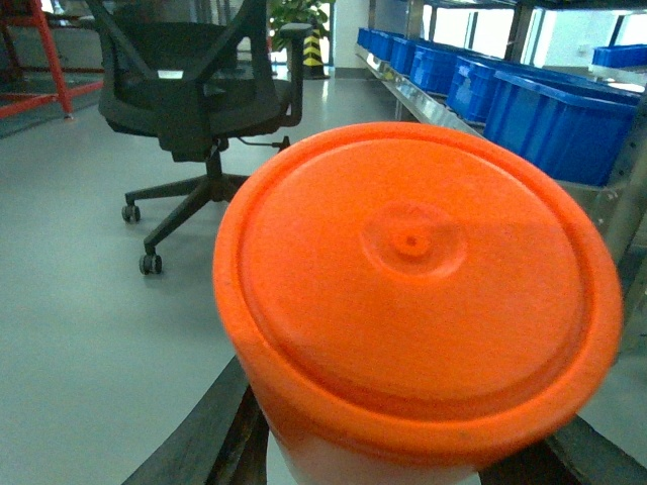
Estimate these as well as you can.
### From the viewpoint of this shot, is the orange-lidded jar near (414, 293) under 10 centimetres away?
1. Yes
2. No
1

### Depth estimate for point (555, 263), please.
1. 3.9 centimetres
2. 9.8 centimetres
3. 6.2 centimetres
3

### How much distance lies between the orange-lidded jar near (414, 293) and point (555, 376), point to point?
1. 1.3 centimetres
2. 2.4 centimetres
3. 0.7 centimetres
2

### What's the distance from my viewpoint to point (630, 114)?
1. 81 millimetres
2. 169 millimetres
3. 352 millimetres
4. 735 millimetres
4

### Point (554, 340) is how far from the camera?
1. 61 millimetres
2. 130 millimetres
1

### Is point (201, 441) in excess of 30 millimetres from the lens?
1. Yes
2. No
1

